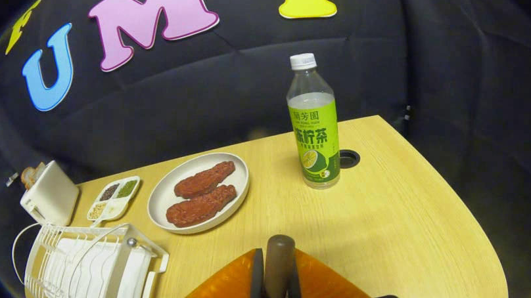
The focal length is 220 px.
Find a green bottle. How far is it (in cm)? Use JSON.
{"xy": [311, 98], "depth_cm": 23.9}
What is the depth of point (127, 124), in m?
0.500
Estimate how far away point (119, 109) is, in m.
0.469
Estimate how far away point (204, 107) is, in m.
0.524
